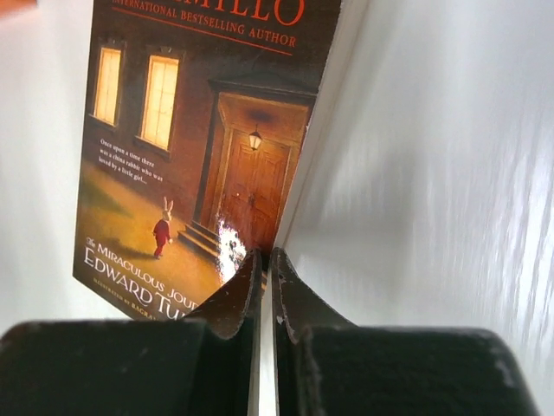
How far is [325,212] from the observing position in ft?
0.48

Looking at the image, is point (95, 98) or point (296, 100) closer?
point (296, 100)

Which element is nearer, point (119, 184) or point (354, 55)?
point (354, 55)

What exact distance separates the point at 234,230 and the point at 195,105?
5.6 centimetres

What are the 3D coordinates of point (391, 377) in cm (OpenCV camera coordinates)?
(1.1, 1.5, 3.1)

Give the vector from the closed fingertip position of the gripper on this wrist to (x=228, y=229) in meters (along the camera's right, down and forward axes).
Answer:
(-0.018, -0.012, 0.000)

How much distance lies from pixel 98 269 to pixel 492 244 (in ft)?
0.65

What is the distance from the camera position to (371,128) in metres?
0.13

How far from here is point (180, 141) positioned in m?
0.15

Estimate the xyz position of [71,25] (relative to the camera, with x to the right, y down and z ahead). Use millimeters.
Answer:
(-117, -105, 191)

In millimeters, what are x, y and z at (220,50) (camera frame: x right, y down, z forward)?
(-22, -63, 133)

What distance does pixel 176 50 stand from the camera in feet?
0.47

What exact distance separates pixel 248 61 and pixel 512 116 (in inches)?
3.71

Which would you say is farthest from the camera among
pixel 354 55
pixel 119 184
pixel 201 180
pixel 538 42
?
pixel 119 184

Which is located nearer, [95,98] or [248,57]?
[248,57]

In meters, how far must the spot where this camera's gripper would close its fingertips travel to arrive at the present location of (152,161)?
0.07

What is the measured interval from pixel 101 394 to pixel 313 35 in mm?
119

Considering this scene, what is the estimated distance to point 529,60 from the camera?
107 mm

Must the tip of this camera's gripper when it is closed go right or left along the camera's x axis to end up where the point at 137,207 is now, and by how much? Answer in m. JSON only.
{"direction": "left", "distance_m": 0.067}

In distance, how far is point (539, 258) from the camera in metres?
0.12

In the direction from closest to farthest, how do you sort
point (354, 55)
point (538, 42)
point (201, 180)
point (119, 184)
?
point (538, 42), point (354, 55), point (201, 180), point (119, 184)

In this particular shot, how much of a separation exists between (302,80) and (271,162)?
0.03 m

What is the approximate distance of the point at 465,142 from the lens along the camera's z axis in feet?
0.39

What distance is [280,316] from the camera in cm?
8.0

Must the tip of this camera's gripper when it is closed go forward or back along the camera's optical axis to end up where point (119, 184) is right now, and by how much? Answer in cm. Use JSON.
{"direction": "forward", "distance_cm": 2.4}

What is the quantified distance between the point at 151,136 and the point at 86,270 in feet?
0.32

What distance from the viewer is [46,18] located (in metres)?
0.20
